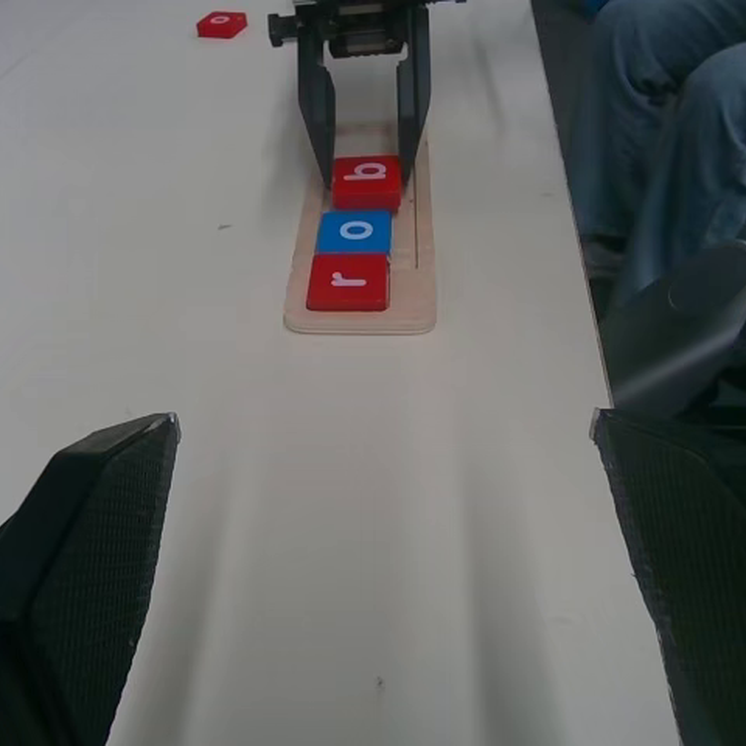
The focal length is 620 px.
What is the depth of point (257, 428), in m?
0.204
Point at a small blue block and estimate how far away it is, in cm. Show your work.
Location: (344, 232)
Opposite edges: (319, 233), (390, 233)
Size in the image = 390 - 319 = 71 px
Actual size: about 3.0 cm
Depth = focal length * actual size / size in the image = 620 * 3.0 / 71 = 26.2 cm
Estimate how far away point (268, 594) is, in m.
0.167
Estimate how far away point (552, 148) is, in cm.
30.8
